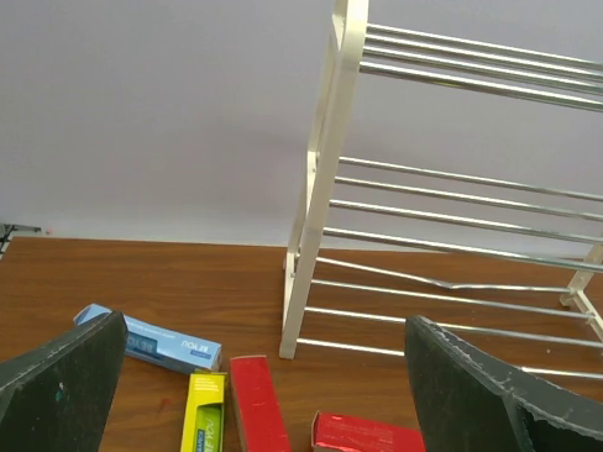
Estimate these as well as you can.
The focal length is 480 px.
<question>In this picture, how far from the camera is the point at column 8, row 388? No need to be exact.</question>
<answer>85 mm.</answer>
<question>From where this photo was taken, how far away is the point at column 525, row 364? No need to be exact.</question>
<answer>638 mm.</answer>
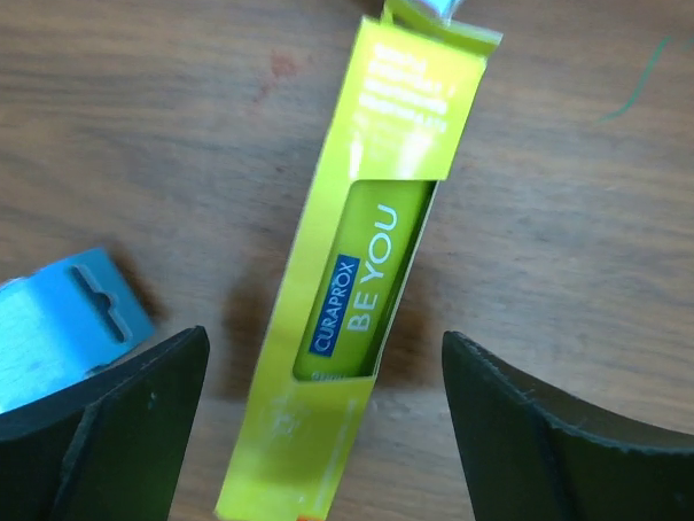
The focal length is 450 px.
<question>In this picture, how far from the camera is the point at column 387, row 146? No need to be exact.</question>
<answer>122 mm.</answer>
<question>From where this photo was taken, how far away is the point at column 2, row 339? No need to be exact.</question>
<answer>135 mm.</answer>
